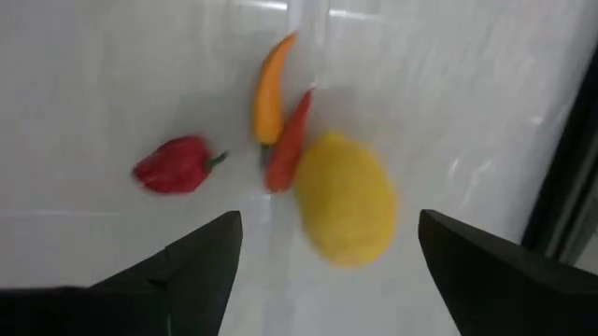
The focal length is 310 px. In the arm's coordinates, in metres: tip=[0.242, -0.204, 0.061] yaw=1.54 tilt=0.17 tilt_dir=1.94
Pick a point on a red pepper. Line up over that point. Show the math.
Red pepper: pixel (291, 141)
Spot straight below the gripper: (306, 181)
Gap right in the picture: about -0.006 m
Gap up in the picture: about 0.017 m
Picture right, in the arm's axes = (cos(yaw), sin(yaw)) = (cos(1.54), sin(1.54)) = (0.031, 1.000)
Picture up, in the arm's axes = (-sin(yaw), cos(yaw)) = (-1.000, 0.031)
Move = gap right * picture right + gap up * picture up = -0.006 * (0.031, 1.000) + 0.017 * (-1.000, 0.031) = (-0.017, -0.005) m
Goal = tip + move = (0.242, -0.204) + (-0.017, -0.005) = (0.225, -0.209) m
Length of the move = sqrt((-0.017)^2 + (-0.005)^2) = 0.018 m
Lined up before the move (within 0.02 m)? 0.018 < 0.02, so yes
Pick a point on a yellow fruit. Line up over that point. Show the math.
Yellow fruit: pixel (348, 198)
Spot straight below the gripper: (306, 181)
Gap right in the picture: about 0.017 m
Gap up in the picture: about -0.005 m
Picture right, in the arm's axes = (cos(yaw), sin(yaw)) = (cos(1.54), sin(1.54)) = (0.031, 1.000)
Picture up, in the arm's axes = (-sin(yaw), cos(yaw)) = (-1.000, 0.031)
Move = gap right * picture right + gap up * picture up = 0.017 * (0.031, 1.000) + (-0.005) * (-1.000, 0.031) = (0.006, 0.017) m
Goal = tip + move = (0.242, -0.204) + (0.006, 0.017) = (0.248, -0.187) m
Length of the move = sqrt(0.006^2 + 0.017^2) = 0.018 m
Lined up before the move (within 0.02 m)? 0.018 < 0.02, so yes
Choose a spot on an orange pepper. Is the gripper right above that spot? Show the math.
Orange pepper: pixel (268, 89)
Spot straight below the gripper: (306, 181)
Gap right in the picture: about -0.017 m
Gap up in the picture: about 0.043 m
Picture right, in the arm's axes = (cos(yaw), sin(yaw)) = (cos(1.54), sin(1.54)) = (0.031, 1.000)
Picture up, in the arm's axes = (-sin(yaw), cos(yaw)) = (-1.000, 0.031)
Move = gap right * picture right + gap up * picture up = -0.017 * (0.031, 1.000) + 0.043 * (-1.000, 0.031) = (-0.044, -0.016) m
Goal = tip + move = (0.242, -0.204) + (-0.044, -0.016) = (0.198, -0.220) m
Length of the move = sqrt((-0.044)^2 + (-0.016)^2) = 0.047 m
Lined up (within 0.02 m)? 0.047 >= 0.02, so no
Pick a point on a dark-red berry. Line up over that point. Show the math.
Dark-red berry: pixel (173, 163)
Spot straight below the gripper: (306, 181)
Gap right in the picture: about -0.065 m
Gap up in the picture: about 0.009 m
Picture right, in the arm's axes = (cos(yaw), sin(yaw)) = (cos(1.54), sin(1.54)) = (0.031, 1.000)
Picture up, in the arm's axes = (-sin(yaw), cos(yaw)) = (-1.000, 0.031)
Move = gap right * picture right + gap up * picture up = -0.065 * (0.031, 1.000) + 0.009 * (-1.000, 0.031) = (-0.011, -0.065) m
Goal = tip + move = (0.242, -0.204) + (-0.011, -0.065) = (0.231, -0.269) m
Length of the move = sqrt((-0.011)^2 + (-0.065)^2) = 0.066 m
Lined up before the move (within 0.02 m)? 0.066 >= 0.02, so no
